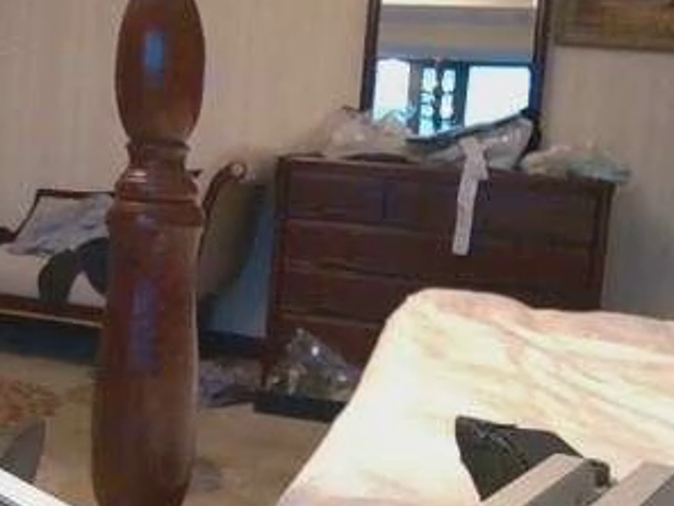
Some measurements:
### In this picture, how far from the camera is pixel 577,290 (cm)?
Its depth is about 329.7 cm.

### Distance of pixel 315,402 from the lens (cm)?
Around 319.9 cm.

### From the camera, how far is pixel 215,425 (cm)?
295.0 cm or so.

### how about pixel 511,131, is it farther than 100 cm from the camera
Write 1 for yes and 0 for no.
1

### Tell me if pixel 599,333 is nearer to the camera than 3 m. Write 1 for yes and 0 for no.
1

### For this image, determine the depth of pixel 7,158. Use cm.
406.8 cm from the camera.

